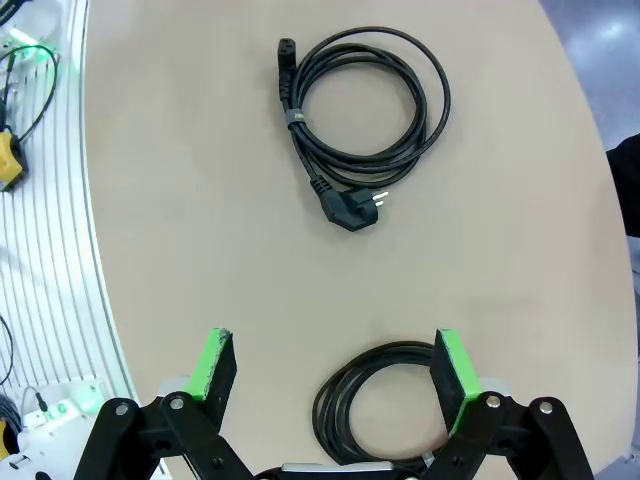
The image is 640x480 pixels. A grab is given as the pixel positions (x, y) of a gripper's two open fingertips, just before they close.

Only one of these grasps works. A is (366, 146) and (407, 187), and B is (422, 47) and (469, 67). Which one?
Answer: A

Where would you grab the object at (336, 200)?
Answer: [[395, 124], [445, 146]]

